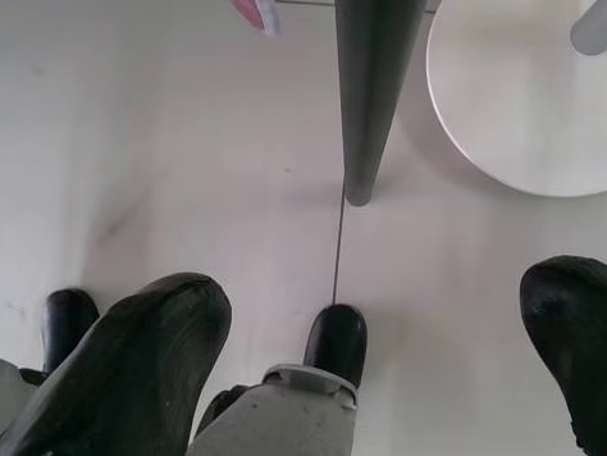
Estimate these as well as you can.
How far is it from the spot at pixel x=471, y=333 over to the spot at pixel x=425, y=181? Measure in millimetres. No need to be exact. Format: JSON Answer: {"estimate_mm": 196}
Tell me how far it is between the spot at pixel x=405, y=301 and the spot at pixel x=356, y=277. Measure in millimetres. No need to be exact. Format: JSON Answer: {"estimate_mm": 68}
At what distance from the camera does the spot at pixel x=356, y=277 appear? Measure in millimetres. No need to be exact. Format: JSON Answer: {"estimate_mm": 649}
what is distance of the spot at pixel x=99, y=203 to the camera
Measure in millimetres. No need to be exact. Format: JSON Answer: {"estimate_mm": 678}
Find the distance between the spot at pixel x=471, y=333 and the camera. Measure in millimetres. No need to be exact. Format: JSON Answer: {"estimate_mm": 618}
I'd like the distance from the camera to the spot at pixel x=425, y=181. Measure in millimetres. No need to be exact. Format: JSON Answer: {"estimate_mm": 640}
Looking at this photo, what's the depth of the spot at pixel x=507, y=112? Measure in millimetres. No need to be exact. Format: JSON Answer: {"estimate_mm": 597}
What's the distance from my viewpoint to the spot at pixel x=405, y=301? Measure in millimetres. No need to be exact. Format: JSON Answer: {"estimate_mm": 636}
